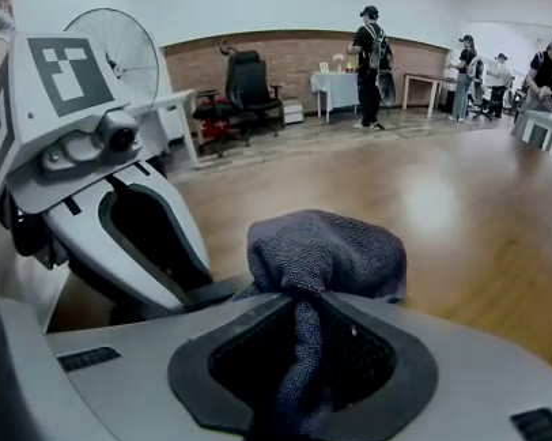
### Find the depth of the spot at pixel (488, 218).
It's 15.9 cm away.

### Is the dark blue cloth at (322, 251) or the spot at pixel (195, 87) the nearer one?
the dark blue cloth at (322, 251)

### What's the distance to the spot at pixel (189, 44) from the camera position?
It's roughly 211.3 cm from the lens.

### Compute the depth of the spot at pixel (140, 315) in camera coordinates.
That's 10.9 cm.

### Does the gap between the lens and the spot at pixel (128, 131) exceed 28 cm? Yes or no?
No

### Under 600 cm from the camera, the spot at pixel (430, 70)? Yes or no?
Yes

